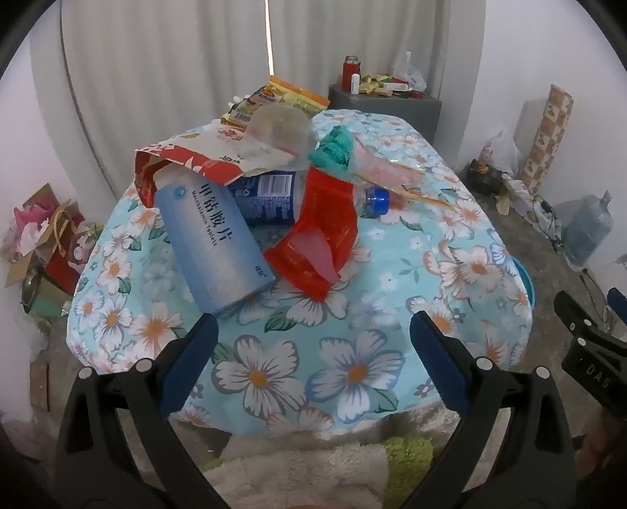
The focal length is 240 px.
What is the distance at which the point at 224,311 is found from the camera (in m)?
0.210

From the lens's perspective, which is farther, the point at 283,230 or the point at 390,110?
the point at 390,110

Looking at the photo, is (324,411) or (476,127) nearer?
(324,411)

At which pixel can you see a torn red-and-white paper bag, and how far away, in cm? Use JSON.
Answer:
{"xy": [183, 157], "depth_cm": 18.4}

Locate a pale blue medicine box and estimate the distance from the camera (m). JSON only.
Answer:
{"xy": [215, 239], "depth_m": 0.201}

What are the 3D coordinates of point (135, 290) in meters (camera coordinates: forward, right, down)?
(0.223, -0.211, 0.047)

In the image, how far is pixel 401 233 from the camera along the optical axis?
27.7 centimetres

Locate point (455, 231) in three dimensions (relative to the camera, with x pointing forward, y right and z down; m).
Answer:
(0.283, 0.189, -0.026)

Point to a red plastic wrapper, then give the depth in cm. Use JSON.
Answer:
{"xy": [317, 243], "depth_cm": 22.2}

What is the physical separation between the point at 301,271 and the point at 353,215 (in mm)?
73

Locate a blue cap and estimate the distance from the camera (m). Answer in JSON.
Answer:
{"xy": [374, 201], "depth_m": 0.268}

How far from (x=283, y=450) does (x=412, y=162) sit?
1.584 ft

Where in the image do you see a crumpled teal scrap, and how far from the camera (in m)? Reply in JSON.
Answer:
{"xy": [332, 147], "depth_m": 0.341}

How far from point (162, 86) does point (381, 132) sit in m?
1.211

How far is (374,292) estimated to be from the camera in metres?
0.226

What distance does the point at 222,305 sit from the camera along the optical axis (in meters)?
0.192

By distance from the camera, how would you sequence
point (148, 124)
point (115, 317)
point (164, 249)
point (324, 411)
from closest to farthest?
point (324, 411)
point (115, 317)
point (164, 249)
point (148, 124)

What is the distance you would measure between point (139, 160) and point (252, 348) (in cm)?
23.1

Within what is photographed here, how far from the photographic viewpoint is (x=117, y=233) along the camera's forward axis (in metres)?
0.278

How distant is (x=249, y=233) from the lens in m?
0.209

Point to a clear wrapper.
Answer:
(392, 168)

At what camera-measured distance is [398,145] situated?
0.466 metres

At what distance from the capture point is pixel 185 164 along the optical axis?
176mm
